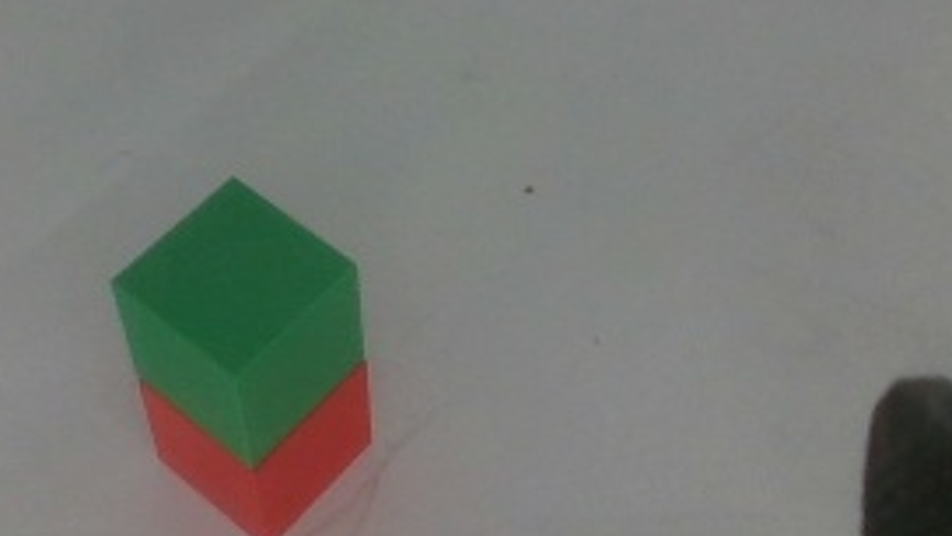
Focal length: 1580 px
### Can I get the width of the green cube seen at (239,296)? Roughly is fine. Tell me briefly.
For the green cube seen at (239,296), the width is 7 cm.

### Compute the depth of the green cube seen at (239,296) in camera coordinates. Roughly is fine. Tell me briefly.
The green cube seen at (239,296) has a depth from the camera of 45 cm.

